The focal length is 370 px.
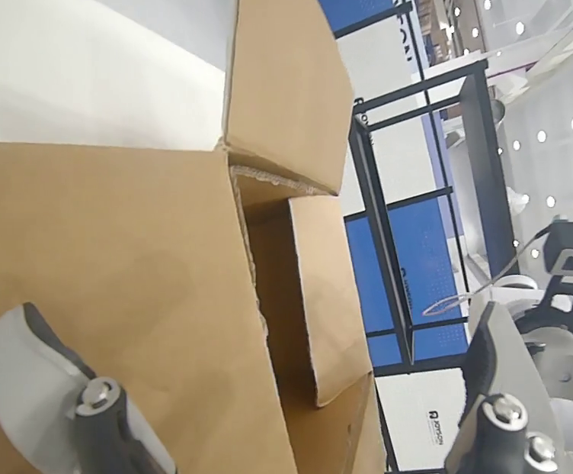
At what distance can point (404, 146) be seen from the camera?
2.888 metres

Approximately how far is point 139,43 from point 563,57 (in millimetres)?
6921

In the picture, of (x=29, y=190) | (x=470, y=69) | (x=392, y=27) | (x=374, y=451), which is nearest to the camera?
(x=29, y=190)

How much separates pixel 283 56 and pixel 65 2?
0.751 feet

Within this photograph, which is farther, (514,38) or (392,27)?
(514,38)

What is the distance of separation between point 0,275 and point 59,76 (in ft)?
0.819

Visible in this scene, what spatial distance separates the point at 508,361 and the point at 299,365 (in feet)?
1.256

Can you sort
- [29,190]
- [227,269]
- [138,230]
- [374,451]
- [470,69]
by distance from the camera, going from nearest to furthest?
[29,190]
[138,230]
[227,269]
[374,451]
[470,69]

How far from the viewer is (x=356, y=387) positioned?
0.408 meters

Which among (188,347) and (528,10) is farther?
(528,10)

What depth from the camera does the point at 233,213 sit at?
192 millimetres

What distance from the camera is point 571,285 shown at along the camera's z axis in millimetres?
306

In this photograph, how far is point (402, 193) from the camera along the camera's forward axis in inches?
115.87

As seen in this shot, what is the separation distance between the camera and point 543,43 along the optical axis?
211.77 inches

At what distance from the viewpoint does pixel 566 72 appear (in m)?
5.644

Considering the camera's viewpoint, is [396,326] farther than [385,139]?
No

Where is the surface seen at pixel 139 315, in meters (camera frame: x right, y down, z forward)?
(-0.058, 0.031, 0.144)

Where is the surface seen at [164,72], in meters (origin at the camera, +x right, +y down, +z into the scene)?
(-0.144, -0.193, 0.466)

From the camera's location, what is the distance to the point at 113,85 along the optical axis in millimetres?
371

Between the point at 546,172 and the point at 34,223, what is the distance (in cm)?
732.9

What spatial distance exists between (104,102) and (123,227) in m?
0.256

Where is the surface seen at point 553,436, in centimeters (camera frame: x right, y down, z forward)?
(6.2, 4.6, 7.4)

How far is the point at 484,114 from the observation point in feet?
2.994
